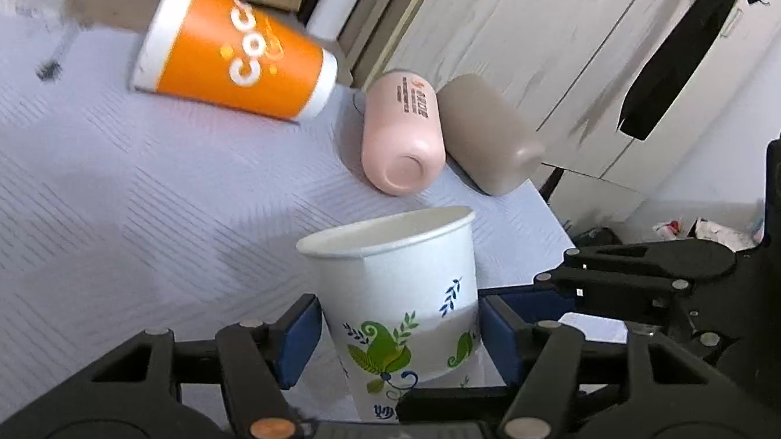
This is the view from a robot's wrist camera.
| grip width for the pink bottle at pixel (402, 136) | 2.2 in |
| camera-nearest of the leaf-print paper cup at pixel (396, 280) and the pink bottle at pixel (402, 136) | the leaf-print paper cup |
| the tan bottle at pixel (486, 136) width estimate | 2.8 in |
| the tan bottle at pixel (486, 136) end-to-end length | 4.5 in |
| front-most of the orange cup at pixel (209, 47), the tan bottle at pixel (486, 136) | the orange cup |
